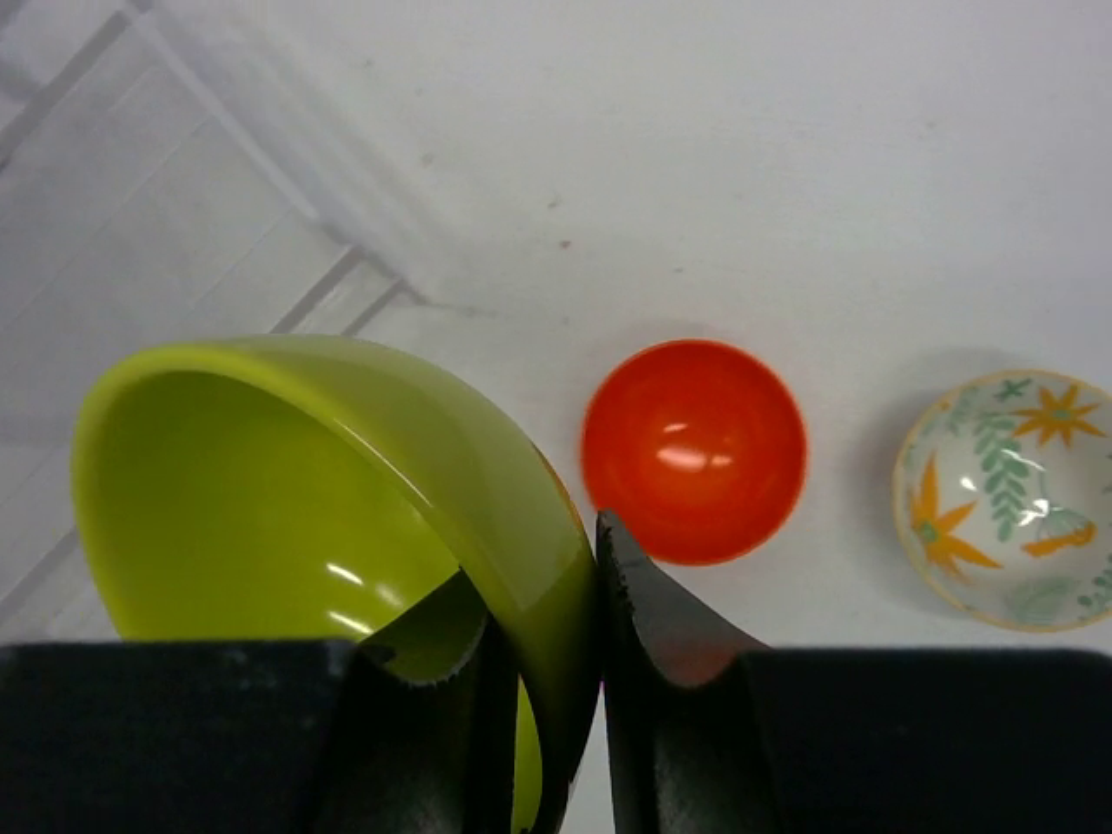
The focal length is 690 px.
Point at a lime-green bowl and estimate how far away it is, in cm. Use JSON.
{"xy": [275, 485], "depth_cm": 16.1}
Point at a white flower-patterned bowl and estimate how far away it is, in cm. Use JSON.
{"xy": [1001, 482], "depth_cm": 35.6}
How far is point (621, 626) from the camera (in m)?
0.09
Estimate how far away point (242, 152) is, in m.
0.45
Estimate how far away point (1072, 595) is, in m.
0.32
